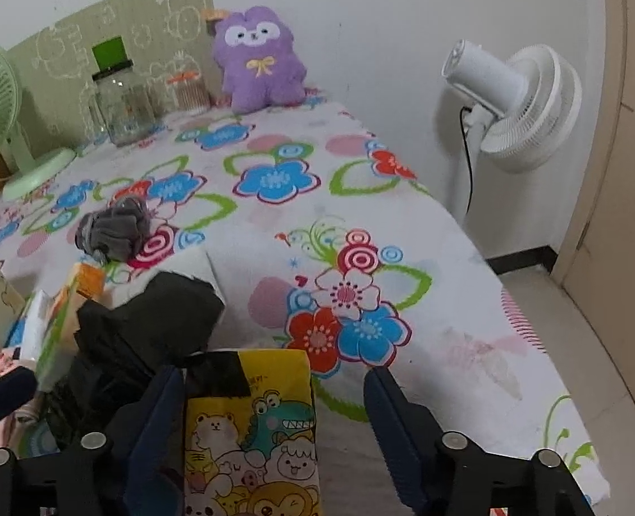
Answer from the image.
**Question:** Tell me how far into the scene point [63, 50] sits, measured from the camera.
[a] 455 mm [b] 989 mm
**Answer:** a

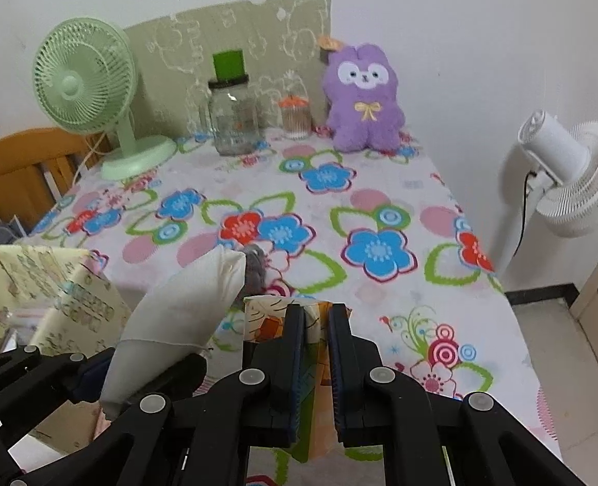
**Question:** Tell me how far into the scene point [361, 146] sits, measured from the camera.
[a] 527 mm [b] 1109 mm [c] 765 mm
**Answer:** a

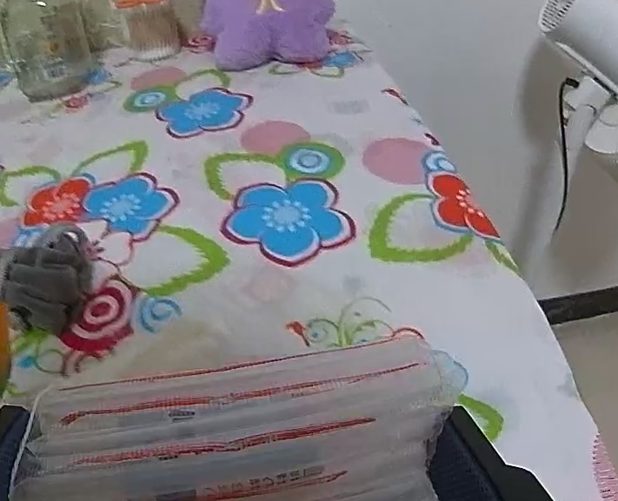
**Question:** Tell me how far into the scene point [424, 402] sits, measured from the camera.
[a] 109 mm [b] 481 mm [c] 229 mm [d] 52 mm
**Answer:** a

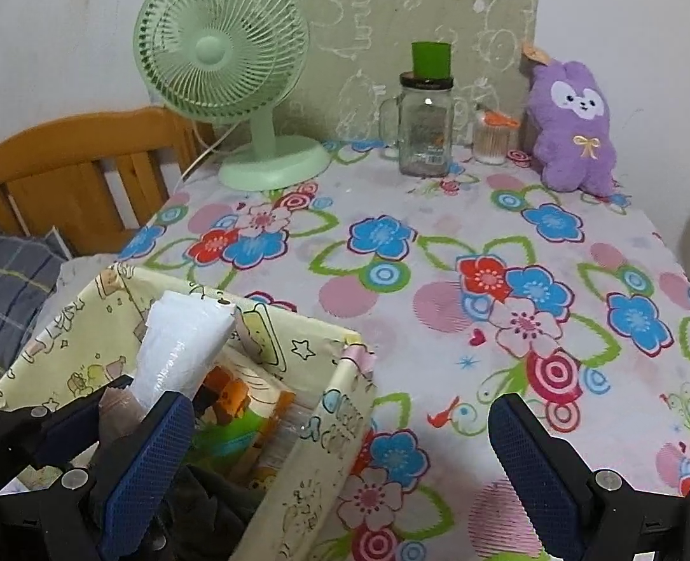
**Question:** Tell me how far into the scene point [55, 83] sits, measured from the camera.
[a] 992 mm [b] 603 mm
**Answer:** b

